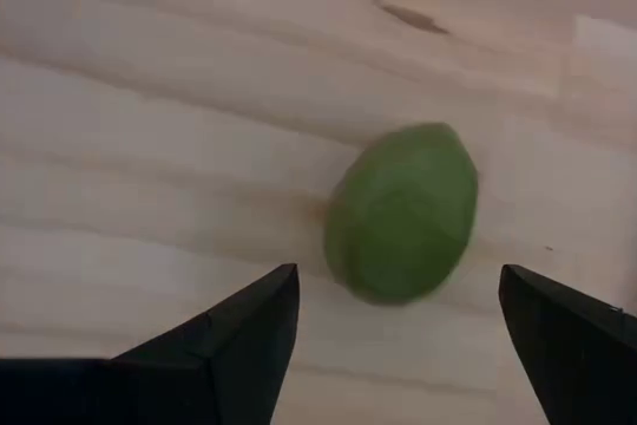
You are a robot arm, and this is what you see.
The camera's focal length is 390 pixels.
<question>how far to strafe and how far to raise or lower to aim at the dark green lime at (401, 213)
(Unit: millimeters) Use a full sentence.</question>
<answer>To face the dark green lime at (401, 213) head-on, the hand should translate 2 mm left and 18 mm up.</answer>
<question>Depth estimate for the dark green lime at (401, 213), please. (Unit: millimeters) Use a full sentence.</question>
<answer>The camera's distance to the dark green lime at (401, 213) comes out to 107 mm.</answer>
